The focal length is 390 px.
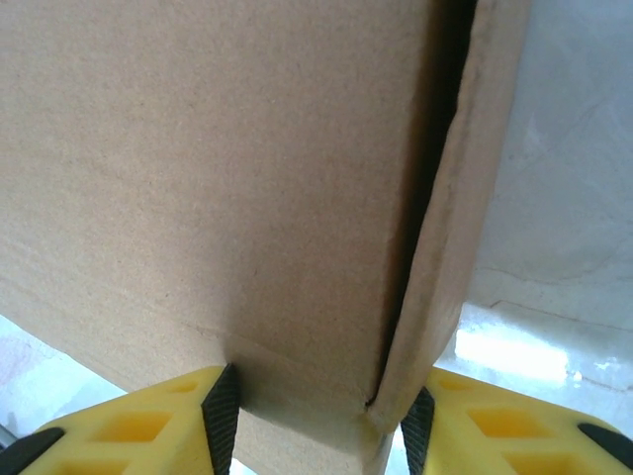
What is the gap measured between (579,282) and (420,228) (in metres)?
0.055

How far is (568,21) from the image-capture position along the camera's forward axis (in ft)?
0.257

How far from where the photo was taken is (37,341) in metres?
0.295

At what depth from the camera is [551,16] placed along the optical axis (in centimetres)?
7.9

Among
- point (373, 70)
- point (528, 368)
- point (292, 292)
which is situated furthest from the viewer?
point (528, 368)

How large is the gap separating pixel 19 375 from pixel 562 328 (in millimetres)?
425

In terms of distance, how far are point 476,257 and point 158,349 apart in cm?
9.5

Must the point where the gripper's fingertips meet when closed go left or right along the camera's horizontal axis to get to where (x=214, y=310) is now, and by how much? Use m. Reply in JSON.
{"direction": "left", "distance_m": 0.025}

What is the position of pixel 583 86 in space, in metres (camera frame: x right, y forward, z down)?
(0.057, 0.080, -0.032)

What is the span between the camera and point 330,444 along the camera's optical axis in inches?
3.52

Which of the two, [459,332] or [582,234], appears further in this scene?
[459,332]

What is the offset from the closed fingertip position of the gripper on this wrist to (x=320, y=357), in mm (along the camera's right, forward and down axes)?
(0, -14, -11)

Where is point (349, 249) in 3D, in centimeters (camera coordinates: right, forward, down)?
(0.6, 6.7, 0.2)

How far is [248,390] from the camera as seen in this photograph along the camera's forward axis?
9.7 cm

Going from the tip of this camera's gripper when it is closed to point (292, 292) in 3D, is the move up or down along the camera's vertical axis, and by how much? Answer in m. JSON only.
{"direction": "up", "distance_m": 0.025}

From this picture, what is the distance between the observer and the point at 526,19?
0.079 meters

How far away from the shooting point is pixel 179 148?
0.258 ft

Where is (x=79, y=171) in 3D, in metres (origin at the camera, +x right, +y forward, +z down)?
(-0.062, 0.102, -0.018)

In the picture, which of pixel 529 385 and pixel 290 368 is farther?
pixel 529 385

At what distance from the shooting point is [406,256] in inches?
2.53

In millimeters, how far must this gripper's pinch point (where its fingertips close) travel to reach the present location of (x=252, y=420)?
26

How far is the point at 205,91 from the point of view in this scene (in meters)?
0.071

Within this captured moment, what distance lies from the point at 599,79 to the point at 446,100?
0.152 ft

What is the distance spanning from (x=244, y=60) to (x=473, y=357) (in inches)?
3.89

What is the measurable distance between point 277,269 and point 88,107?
60 mm

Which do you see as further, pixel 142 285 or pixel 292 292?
pixel 142 285

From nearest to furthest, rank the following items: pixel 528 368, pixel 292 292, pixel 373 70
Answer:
1. pixel 373 70
2. pixel 292 292
3. pixel 528 368
